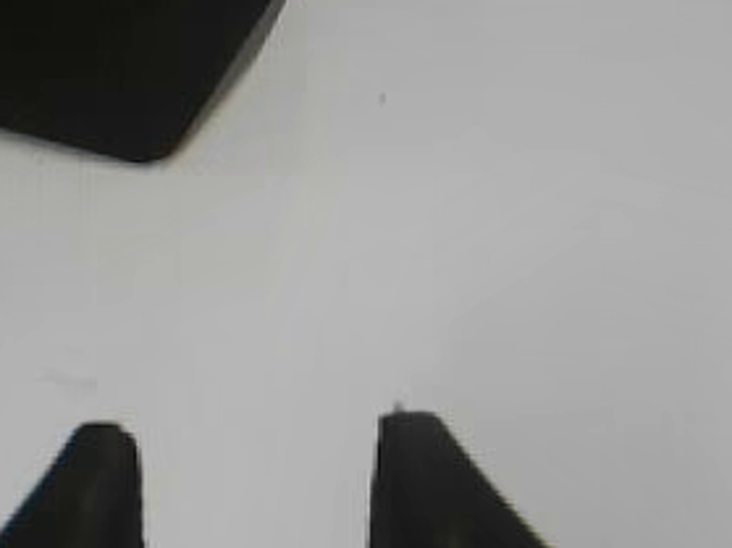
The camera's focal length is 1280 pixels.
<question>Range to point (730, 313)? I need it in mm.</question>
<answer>387 mm</answer>
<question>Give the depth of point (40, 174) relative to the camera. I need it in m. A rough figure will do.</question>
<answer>0.42 m</answer>
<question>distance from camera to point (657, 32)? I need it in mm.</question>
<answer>450 mm</answer>
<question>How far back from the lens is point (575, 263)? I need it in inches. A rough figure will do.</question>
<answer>16 in</answer>
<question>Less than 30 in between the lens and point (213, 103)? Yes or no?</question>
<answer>Yes</answer>
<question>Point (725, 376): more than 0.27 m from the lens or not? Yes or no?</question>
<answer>Yes</answer>
